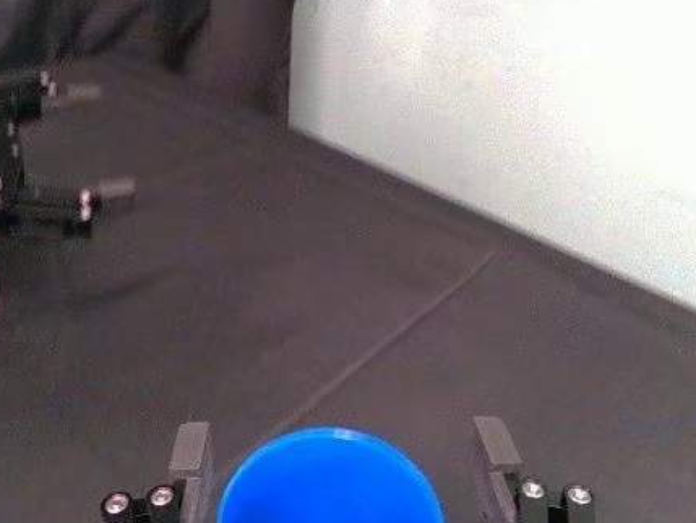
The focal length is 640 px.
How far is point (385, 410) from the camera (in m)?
0.350
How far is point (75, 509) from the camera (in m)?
0.293
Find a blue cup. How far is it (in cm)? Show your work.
Pixel: (323, 501)
Endpoints: (220, 515), (435, 497)
Span in the image = sqrt((435 - 220)^2 + (515 - 497)^2) = 216 px
Real span: about 6.9 cm
Depth = focal length * real span / span in the image = 640 * 6.9 / 216 = 20.4 cm
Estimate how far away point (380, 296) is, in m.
0.433
